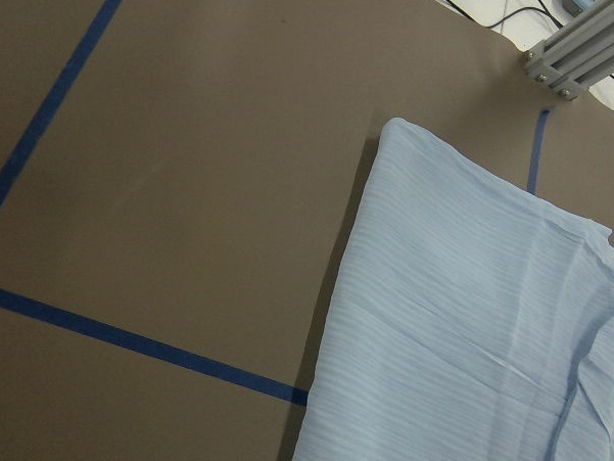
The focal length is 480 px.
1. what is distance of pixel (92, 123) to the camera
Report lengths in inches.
approximately 12.8 in
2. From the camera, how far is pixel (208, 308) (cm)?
approximately 31.8 cm
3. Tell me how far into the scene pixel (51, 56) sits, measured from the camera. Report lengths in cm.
approximately 32.7 cm
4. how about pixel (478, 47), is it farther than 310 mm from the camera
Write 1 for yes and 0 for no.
1
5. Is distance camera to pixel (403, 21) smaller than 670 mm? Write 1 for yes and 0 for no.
1
